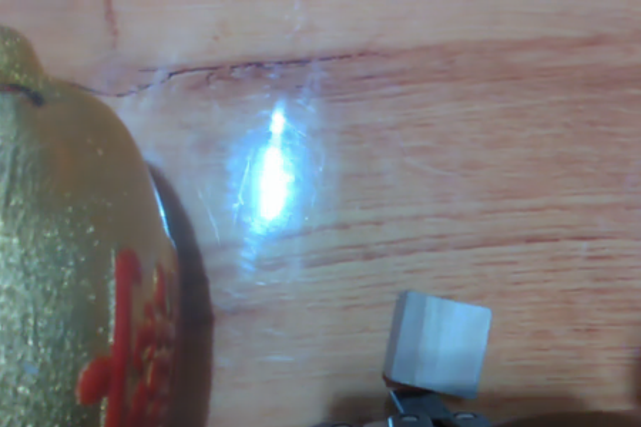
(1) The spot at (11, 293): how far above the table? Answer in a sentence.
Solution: Measured up from the table, the spot at (11, 293) is at 10.7 cm.
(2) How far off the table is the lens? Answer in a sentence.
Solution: The camera is 23.9 cm above the table.
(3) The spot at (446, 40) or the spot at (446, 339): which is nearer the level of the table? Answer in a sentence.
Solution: The one that's lower is the spot at (446, 40).
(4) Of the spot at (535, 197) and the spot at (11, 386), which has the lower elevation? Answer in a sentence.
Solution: Of the spot at (535, 197) and the spot at (11, 386), the spot at (535, 197) is lower.
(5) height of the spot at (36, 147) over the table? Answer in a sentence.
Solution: The spot at (36, 147) is 10.3 cm above the table.
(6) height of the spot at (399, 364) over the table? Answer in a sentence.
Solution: The spot at (399, 364) is 3.1 cm above the table.
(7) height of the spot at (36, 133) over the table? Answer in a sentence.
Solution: Measured up from the table, the spot at (36, 133) is at 10.3 cm.
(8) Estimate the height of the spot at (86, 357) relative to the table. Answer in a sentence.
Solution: Measured up from the table, the spot at (86, 357) is at 9.6 cm.
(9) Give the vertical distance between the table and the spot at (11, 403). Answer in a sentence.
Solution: Relative to the table, the height of the spot at (11, 403) is 10.7 cm.
